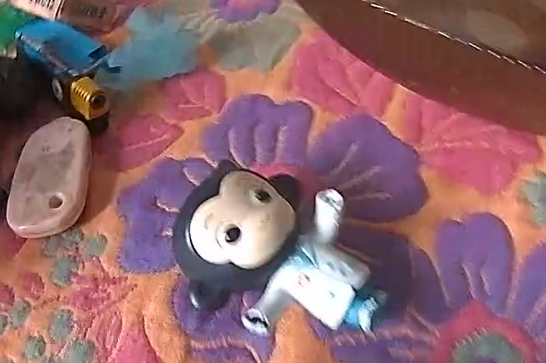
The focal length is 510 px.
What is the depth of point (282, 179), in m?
0.185
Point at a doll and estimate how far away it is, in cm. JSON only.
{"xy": [240, 235], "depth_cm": 14.3}
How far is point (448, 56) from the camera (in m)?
0.143
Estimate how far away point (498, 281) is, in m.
0.176
